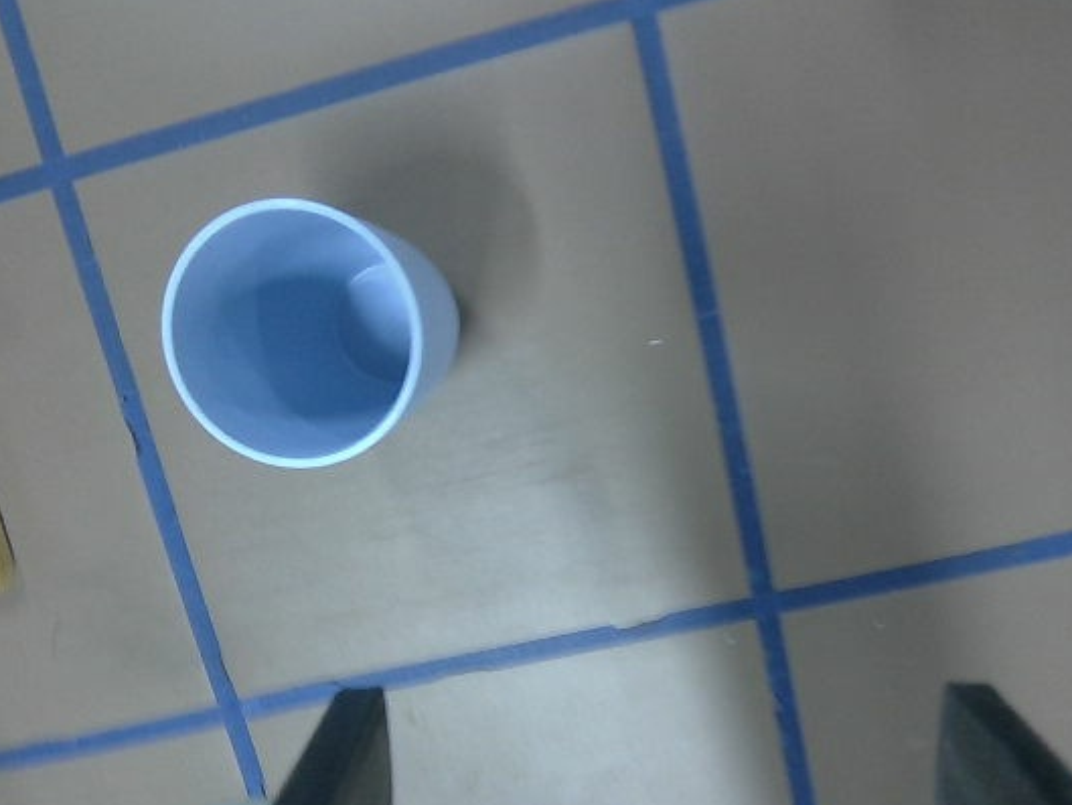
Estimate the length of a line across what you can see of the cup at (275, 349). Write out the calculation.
True size ≈ 8.2 cm
Opposite edges: (201, 424), (392, 234)
Size in pixels = √((392 − 201)² + (424 − 234)²) = 269 px
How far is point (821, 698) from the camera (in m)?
0.400
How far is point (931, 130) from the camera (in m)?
0.352
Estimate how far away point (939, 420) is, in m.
0.373
